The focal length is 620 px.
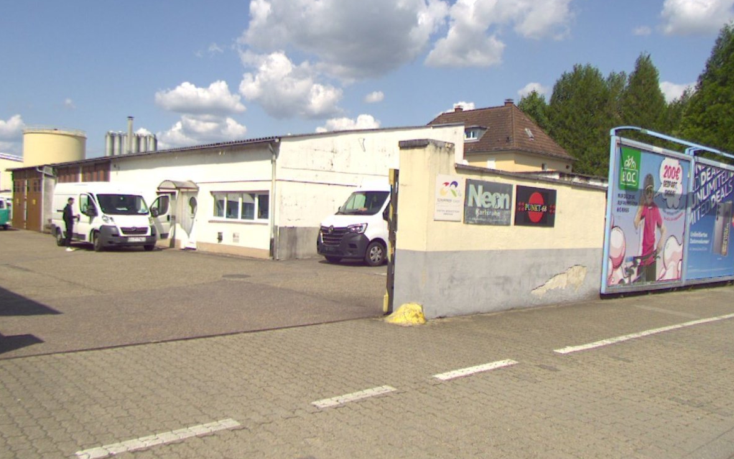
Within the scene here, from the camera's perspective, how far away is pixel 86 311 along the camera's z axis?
8028 millimetres

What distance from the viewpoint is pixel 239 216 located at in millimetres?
20314

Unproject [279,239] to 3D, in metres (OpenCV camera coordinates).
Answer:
(-2.66, 0.29, 18.56)

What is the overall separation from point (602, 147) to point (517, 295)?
161 feet

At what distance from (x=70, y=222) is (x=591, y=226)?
17300 mm

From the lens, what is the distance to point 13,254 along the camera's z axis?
18892 mm

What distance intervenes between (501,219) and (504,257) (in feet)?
1.88

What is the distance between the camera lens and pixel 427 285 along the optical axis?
8.25 meters

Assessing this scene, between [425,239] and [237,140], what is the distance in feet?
42.5

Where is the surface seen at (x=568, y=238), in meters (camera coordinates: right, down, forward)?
(3.43, 0.15, 10.84)

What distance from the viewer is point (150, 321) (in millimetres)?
7358

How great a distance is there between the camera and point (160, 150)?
938 inches

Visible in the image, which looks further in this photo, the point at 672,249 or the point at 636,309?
the point at 672,249

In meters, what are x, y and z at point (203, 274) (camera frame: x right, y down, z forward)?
(-3.67, 0.97, 13.59)

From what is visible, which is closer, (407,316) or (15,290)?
(407,316)

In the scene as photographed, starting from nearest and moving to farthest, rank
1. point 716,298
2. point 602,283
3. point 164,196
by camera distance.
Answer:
point 602,283
point 716,298
point 164,196

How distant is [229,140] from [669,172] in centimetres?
1293

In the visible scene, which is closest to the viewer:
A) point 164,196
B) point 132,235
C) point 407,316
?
point 407,316

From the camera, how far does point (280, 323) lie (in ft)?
24.7

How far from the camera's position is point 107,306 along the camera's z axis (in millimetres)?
8484

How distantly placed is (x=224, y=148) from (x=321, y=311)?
13.5m

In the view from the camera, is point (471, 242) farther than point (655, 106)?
No

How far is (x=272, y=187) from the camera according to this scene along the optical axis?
734 inches
